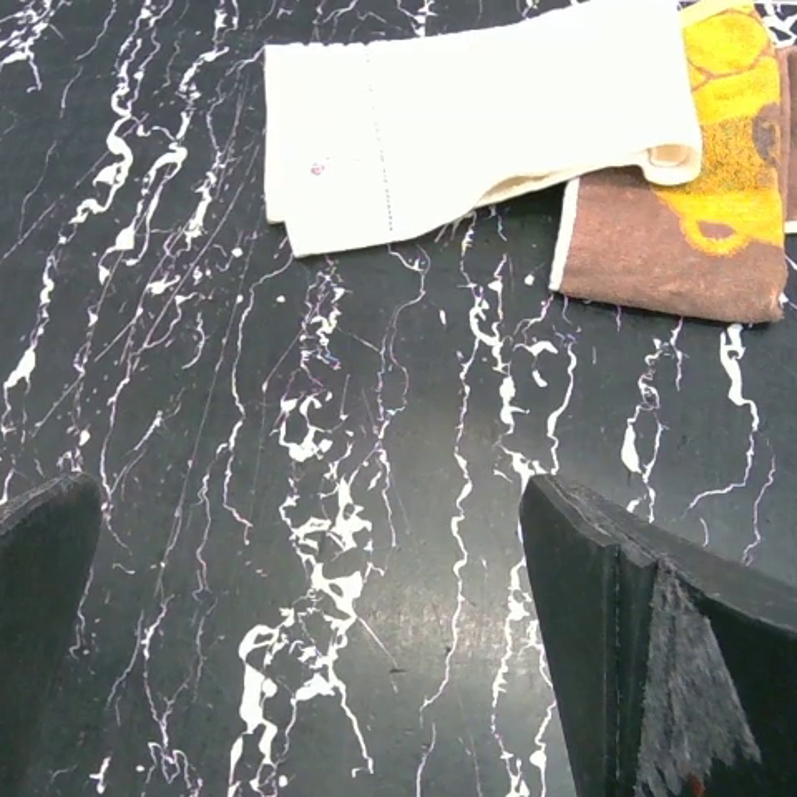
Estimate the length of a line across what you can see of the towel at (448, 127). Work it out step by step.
Actual size ≈ 27.0 cm
Endpoints: (266, 153), (689, 94)
Apparent size = √((689 - 266)² + (153 - 94)²) = 427 px
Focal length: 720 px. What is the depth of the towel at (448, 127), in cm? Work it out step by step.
Depth = focal length × actual size / apparent size = 720 × 27.0 / 427 = 45.5 cm
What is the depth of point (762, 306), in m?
0.401
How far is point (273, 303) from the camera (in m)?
0.456
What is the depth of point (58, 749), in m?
0.361
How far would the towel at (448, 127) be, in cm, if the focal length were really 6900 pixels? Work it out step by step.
Depth = focal length × actual size / apparent size = 6900 × 27.0 / 427 = 436.3 cm
